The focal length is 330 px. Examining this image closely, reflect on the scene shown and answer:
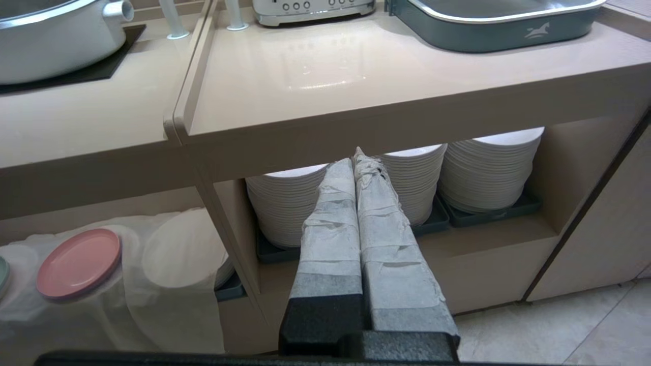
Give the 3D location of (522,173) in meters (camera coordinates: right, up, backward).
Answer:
(0.507, 0.034, -0.840)

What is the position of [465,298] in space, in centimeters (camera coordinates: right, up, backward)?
(45.5, -36.7, -106.2)

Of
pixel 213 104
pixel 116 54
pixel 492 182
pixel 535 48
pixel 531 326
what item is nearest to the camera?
pixel 213 104

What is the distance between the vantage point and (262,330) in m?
0.962

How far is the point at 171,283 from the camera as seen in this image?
778 millimetres

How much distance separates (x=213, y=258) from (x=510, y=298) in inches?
39.32

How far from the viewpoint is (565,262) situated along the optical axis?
3.269 feet

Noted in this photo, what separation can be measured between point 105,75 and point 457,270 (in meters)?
0.982

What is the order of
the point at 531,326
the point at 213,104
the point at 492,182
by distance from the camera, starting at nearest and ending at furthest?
the point at 213,104 → the point at 492,182 → the point at 531,326

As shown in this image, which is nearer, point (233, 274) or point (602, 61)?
point (602, 61)

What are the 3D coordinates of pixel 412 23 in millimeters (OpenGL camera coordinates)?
(188, 358, -706)

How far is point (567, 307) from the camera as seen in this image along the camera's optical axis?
3.757 ft

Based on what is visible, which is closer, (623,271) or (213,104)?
(213,104)

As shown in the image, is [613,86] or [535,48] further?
[535,48]

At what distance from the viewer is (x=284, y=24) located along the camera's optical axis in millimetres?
806

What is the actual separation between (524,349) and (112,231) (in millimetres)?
1303

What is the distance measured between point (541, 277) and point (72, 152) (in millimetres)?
1239

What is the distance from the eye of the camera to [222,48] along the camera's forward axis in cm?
71.9

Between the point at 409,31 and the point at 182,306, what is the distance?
0.827 meters

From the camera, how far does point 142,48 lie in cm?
76.0

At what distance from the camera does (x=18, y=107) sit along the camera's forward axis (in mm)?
587

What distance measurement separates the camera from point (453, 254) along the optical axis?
34.48 inches

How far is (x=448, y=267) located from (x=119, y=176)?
2.646 ft
